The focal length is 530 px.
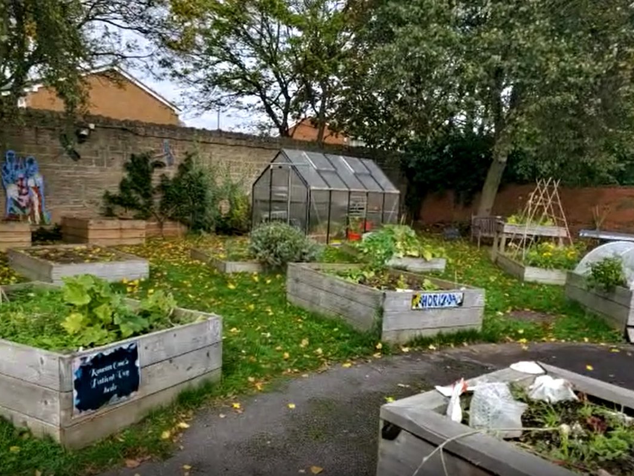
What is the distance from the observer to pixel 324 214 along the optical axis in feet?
36.3

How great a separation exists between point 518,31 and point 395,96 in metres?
3.80

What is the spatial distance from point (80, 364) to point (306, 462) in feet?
4.35

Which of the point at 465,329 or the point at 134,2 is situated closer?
the point at 465,329

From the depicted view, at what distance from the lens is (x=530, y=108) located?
36.7 feet

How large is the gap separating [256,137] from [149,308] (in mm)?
10858

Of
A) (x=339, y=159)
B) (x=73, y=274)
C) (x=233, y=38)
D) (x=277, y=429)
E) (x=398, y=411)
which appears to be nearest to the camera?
(x=398, y=411)

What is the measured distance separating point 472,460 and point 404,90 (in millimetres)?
11705

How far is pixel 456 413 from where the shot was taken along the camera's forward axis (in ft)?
8.32

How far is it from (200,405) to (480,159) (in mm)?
14764

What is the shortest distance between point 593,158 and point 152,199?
10.2 metres

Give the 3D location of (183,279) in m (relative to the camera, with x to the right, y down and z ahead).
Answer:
(-1.77, 0.55, 7.02)

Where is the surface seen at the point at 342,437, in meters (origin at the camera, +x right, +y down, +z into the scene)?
(0.16, 1.21, 3.20)

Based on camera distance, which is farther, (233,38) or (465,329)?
(233,38)

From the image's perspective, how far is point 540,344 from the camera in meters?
5.44

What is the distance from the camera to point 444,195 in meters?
17.4

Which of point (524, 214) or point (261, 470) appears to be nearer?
point (261, 470)

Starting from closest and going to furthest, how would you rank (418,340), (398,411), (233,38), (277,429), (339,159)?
1. (398,411)
2. (277,429)
3. (418,340)
4. (339,159)
5. (233,38)

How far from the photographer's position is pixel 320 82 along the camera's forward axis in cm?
1661

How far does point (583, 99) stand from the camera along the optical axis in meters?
11.5

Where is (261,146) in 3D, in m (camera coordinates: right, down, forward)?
(-1.48, -2.45, 14.09)

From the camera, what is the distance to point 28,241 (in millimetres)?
8804

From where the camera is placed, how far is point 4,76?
714 centimetres
